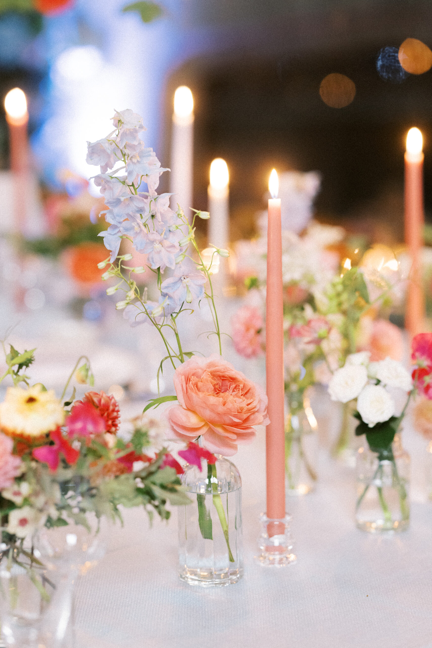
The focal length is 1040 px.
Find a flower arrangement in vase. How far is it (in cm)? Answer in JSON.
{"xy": [197, 378], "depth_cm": 80.9}
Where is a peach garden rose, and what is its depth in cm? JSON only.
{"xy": [216, 404], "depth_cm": 78.8}
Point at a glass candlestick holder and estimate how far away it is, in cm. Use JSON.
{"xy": [275, 542], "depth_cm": 88.2}
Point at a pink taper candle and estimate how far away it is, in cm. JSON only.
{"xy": [276, 358], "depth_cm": 85.2}
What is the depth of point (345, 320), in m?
1.072
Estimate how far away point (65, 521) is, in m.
0.712
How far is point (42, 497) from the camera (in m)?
0.695
